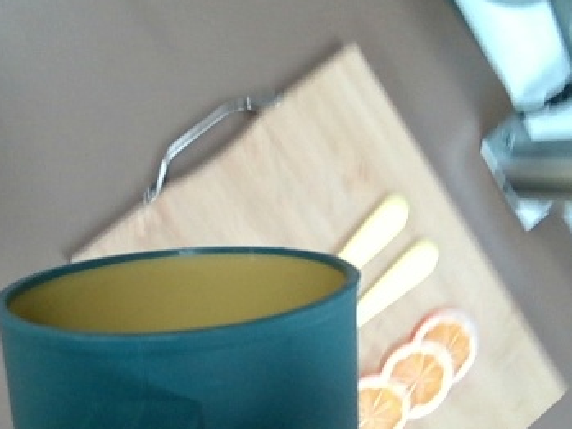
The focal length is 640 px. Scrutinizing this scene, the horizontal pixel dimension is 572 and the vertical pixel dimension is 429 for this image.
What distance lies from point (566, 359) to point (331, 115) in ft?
0.975

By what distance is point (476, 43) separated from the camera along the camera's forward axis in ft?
1.617

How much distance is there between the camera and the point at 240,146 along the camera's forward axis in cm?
41.9

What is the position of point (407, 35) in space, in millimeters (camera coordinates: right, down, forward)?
(85, -127, 473)

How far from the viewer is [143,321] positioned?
0.167m

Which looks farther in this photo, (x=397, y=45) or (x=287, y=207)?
(x=397, y=45)

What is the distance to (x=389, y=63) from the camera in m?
0.469

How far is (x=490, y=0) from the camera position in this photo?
49.9 cm

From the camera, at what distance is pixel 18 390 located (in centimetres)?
11.6

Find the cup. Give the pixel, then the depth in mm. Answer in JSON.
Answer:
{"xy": [182, 406], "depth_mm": 106}

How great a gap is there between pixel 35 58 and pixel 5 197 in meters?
0.088

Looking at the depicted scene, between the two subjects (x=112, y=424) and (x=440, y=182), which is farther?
(x=440, y=182)

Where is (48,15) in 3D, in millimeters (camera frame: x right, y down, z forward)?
(-147, -122, 390)

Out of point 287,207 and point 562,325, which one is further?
point 562,325

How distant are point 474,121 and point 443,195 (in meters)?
0.066

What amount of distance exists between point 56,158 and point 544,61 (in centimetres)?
37.5

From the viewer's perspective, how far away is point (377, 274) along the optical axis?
45.7 centimetres

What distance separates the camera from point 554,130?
1.688 ft
